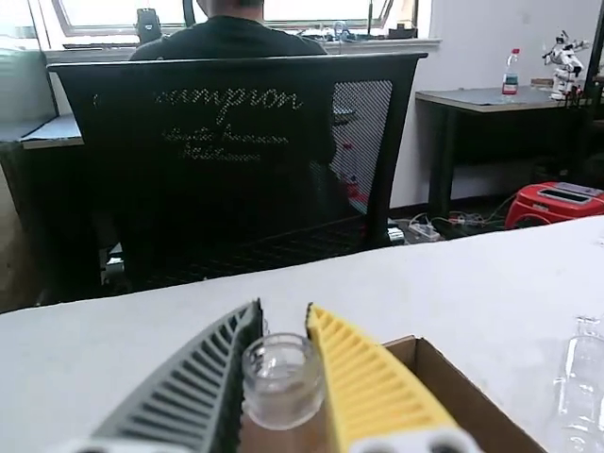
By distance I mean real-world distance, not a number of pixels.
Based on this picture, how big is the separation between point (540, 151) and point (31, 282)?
239.6cm

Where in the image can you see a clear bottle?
(282, 379)

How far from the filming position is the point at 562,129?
6.687 ft

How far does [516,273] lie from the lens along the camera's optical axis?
42.9 centimetres

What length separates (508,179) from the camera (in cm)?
237.2

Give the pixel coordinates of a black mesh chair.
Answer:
(237, 160)

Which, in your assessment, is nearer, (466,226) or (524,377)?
(524,377)

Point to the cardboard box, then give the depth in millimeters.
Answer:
(429, 366), 272 millimeters

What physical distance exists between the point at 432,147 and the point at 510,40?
681mm

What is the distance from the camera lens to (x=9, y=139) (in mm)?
1401

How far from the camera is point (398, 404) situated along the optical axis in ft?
0.285

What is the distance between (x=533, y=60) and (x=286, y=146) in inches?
88.61

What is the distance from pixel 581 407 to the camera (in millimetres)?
275

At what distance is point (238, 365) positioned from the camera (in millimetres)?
100

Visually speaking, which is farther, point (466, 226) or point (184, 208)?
point (466, 226)

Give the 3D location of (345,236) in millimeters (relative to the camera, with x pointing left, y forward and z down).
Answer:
(-74, 721, 14)

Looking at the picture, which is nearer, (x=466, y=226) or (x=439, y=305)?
(x=439, y=305)

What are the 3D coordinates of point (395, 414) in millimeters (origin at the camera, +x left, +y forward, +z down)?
(-18, 84, 37)

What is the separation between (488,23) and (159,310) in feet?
7.992

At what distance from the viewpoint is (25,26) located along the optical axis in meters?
1.676
